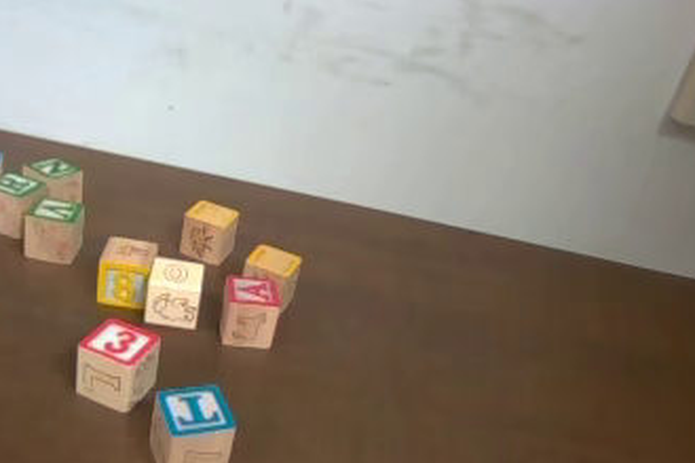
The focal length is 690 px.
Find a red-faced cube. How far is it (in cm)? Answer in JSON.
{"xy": [121, 349], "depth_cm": 33.2}
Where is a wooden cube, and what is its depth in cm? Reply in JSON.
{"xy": [193, 436], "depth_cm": 29.7}
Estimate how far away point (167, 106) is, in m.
0.587
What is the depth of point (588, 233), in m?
0.646
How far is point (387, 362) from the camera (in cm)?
43.0
